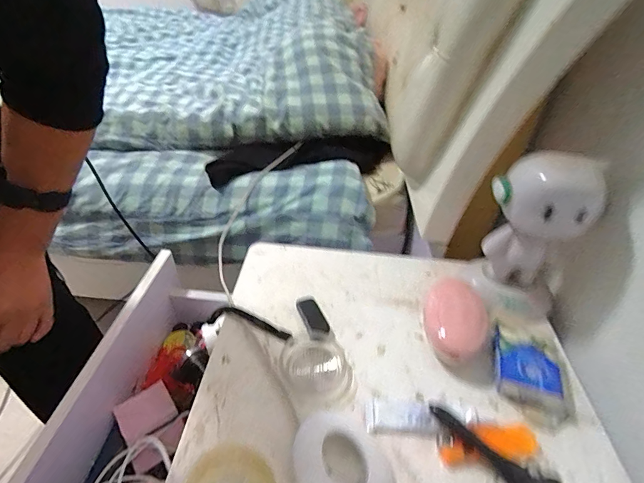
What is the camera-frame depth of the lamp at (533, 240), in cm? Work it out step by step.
Edges: (562, 151), (510, 312)
Actual size parallel to the image plane ≈ 19.0 cm
Size in the image = √((562 − 510)² + (312 − 151)²) = 169 px
Focal length ≈ 370 px
Distance = focal length × actual size ÷ size in the image = 370 × 19.0 ÷ 169 = 41.6 cm
